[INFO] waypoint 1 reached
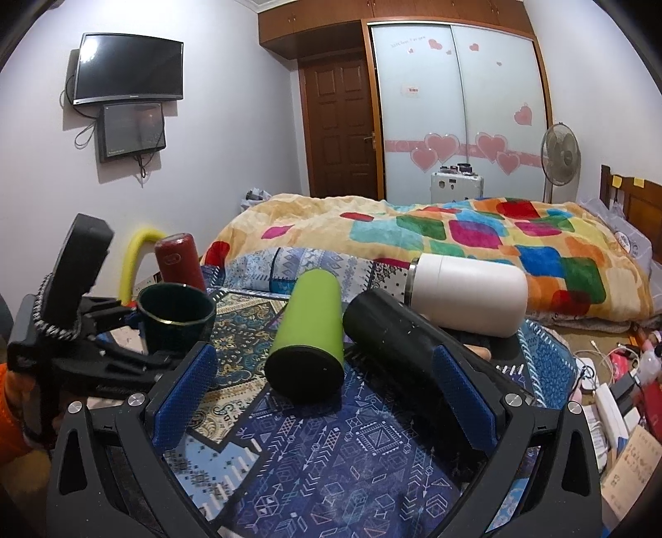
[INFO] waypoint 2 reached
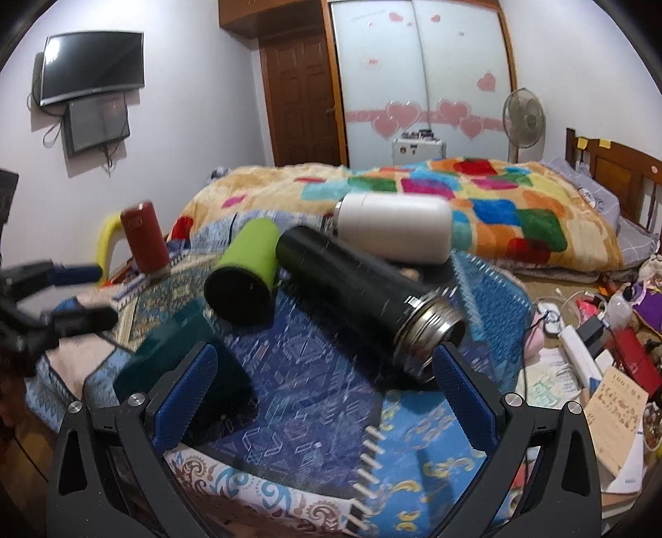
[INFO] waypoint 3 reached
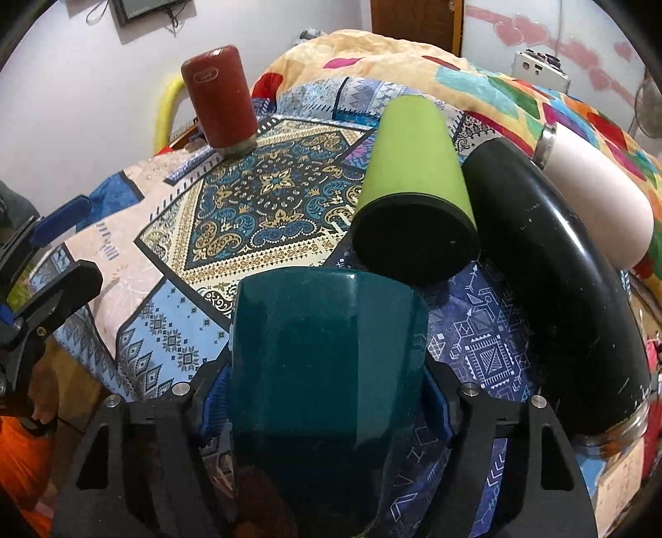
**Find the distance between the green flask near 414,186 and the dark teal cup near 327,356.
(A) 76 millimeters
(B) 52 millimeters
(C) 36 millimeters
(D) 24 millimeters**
(A)

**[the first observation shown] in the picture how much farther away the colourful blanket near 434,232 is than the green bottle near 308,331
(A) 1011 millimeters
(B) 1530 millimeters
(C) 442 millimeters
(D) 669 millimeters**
(C)

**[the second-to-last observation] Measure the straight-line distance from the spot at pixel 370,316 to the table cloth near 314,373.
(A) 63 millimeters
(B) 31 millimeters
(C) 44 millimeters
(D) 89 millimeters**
(A)

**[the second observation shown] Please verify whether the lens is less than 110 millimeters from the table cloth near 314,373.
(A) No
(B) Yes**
(A)

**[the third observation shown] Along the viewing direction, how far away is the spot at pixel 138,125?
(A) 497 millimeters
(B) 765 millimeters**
(B)

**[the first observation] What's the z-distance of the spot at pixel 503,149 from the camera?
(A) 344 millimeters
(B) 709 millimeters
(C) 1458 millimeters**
(C)

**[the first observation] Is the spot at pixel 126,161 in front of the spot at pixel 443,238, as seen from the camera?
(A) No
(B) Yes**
(A)

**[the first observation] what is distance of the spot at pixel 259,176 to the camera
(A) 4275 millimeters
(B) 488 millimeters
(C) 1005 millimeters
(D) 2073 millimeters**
(D)

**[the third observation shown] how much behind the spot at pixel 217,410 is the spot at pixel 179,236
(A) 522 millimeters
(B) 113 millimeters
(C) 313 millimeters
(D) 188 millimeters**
(B)

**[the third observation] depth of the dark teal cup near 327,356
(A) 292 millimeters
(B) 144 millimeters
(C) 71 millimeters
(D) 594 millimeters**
(C)

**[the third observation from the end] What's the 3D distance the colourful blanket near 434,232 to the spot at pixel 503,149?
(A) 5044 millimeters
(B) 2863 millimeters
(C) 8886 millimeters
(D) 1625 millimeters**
(D)

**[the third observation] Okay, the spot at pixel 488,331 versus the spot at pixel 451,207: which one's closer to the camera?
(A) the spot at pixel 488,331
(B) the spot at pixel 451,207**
(B)

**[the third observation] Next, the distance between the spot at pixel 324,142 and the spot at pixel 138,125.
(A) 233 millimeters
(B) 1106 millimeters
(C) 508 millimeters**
(B)

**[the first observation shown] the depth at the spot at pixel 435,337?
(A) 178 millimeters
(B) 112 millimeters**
(A)

